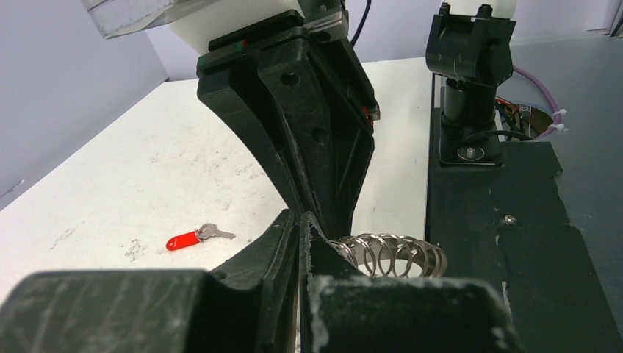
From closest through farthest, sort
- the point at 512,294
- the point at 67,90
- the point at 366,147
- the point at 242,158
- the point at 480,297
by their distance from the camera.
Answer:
1. the point at 480,297
2. the point at 366,147
3. the point at 512,294
4. the point at 242,158
5. the point at 67,90

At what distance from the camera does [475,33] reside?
33.1cm

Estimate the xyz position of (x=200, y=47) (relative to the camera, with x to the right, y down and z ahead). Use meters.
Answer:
(-0.051, -0.062, 0.148)

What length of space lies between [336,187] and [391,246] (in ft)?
0.145

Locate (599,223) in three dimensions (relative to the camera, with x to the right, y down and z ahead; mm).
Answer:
(272, 40, 296)

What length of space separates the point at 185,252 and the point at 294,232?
305 millimetres

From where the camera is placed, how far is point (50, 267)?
41.8 centimetres

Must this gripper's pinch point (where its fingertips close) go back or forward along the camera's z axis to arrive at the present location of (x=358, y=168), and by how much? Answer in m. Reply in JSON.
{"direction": "forward", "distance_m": 0.048}

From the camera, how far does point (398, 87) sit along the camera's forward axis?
56.8 cm

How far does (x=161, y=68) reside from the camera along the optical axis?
2.984 ft

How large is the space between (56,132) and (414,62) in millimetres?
759

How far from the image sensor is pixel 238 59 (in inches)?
5.52

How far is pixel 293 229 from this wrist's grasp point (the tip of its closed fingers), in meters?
0.020

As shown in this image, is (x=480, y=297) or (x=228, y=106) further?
(x=228, y=106)

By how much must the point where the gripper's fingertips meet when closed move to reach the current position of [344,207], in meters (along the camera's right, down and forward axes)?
(0.025, -0.002, 0.035)

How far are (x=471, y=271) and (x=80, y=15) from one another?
88.7cm

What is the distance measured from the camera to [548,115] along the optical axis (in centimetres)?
43.0

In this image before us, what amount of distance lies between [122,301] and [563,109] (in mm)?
529

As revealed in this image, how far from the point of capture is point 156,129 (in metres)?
0.663

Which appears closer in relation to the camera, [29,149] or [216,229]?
[216,229]

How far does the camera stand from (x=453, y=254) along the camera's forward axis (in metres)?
0.306

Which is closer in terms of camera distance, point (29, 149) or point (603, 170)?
point (603, 170)

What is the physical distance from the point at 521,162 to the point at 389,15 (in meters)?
0.438

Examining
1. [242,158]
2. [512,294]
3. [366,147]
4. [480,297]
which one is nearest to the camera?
[480,297]

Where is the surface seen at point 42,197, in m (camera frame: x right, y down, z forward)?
(-0.473, 0.030, 0.556)

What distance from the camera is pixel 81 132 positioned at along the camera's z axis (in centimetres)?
71.7

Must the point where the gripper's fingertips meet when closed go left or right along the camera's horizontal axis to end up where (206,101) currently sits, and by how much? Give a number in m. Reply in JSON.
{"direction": "left", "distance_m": 0.043}
